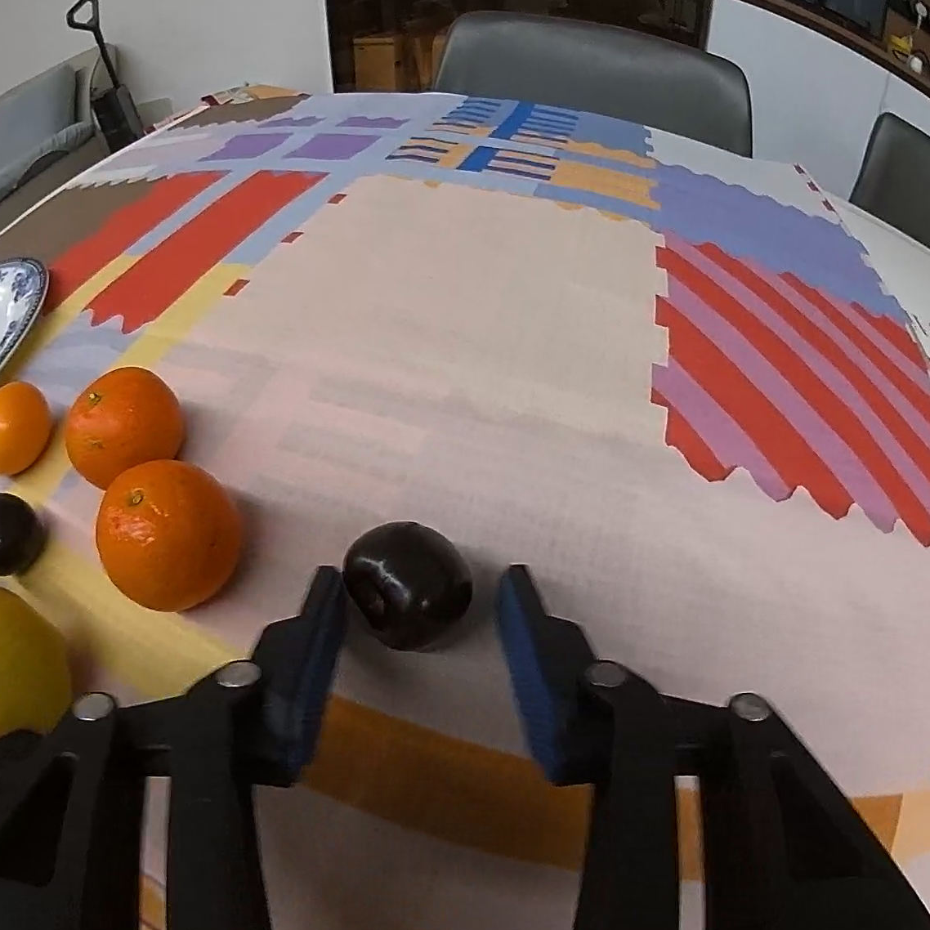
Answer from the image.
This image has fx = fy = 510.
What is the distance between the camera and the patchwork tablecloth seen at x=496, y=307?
About 20.1 cm.

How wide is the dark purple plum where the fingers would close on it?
About 2.7 cm.

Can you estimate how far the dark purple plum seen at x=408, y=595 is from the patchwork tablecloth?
About 13.6 cm.

